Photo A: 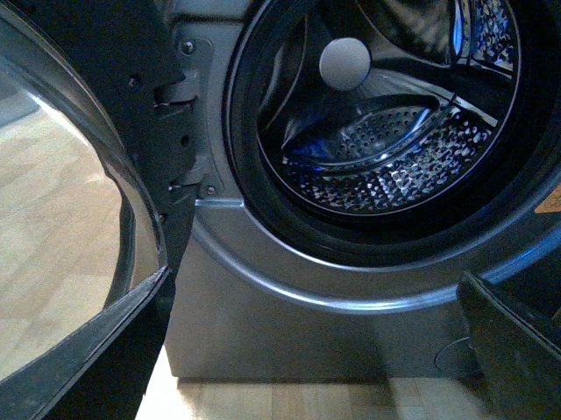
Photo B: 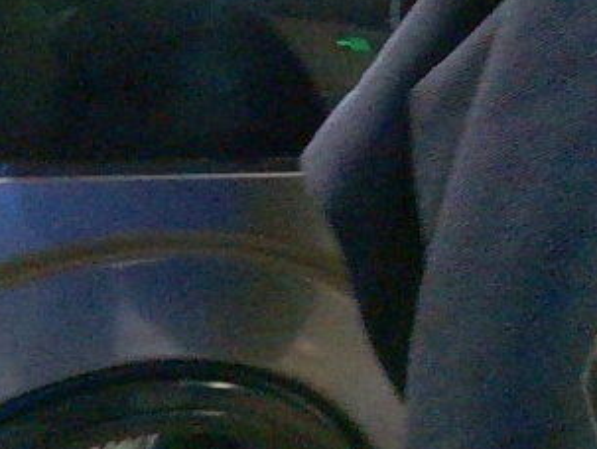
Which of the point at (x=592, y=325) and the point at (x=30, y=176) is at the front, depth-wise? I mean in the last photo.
The point at (x=592, y=325).
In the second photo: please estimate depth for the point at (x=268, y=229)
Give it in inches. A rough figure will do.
15 inches.
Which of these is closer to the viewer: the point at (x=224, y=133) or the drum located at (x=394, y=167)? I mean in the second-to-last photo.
The point at (x=224, y=133).
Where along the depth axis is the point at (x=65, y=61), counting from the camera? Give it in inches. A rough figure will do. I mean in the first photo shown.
8 inches.
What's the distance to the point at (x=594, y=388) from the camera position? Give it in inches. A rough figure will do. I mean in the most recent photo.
4 inches.
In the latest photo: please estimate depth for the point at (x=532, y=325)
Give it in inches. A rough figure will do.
7 inches.
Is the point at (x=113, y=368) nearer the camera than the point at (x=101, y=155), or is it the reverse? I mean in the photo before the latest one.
The point at (x=113, y=368).
